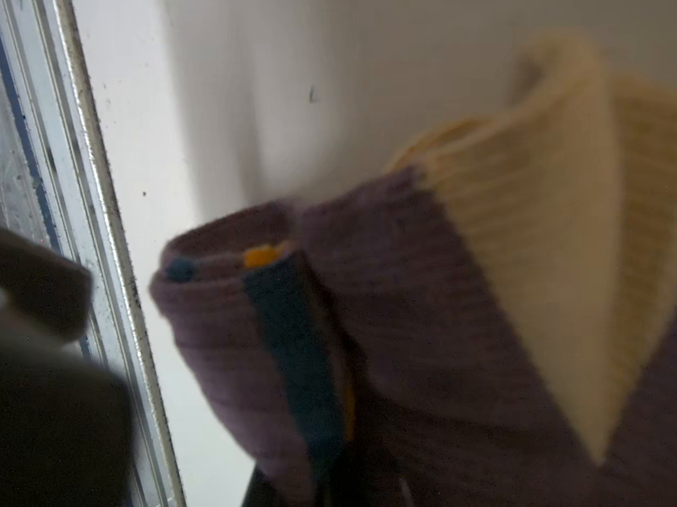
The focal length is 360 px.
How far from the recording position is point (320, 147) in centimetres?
8.1

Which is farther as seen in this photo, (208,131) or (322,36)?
(208,131)

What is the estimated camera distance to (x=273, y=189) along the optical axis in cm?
9.1

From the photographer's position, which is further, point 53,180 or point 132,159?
point 53,180

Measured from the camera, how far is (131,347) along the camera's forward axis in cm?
16.0

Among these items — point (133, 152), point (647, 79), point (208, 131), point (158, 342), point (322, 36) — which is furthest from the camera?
point (158, 342)

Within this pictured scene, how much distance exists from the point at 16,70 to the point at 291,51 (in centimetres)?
15.6

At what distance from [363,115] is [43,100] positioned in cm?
15.3

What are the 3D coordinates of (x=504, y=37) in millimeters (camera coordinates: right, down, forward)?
(25, -31, 59)

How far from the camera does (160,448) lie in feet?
0.571

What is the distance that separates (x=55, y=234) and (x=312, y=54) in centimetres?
17.2

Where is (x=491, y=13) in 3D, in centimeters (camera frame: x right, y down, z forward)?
(2.3, -3.5, 5.9)

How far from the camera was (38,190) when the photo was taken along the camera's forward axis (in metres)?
0.167

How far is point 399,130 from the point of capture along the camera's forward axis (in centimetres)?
7.1

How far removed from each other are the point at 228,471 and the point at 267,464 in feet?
0.297

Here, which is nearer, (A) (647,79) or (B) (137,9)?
(A) (647,79)

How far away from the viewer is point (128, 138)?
0.121 meters

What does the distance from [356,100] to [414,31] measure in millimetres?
15

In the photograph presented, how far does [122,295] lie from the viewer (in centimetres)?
15.1

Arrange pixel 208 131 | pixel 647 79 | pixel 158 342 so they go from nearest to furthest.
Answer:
pixel 647 79 → pixel 208 131 → pixel 158 342

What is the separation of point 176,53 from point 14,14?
106 millimetres

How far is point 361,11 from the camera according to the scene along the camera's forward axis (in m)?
0.068

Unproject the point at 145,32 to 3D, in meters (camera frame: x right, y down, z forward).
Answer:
(-0.057, -0.061, 0.101)
